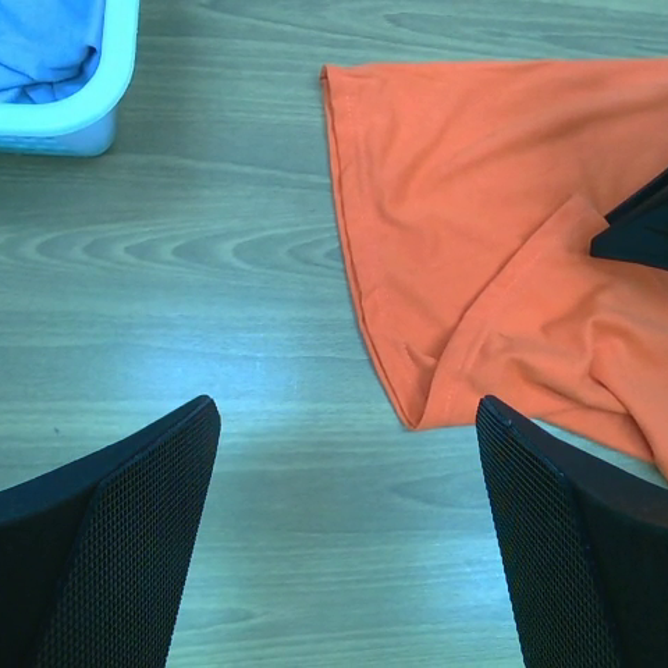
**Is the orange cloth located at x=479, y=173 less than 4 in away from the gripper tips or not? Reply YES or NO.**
NO

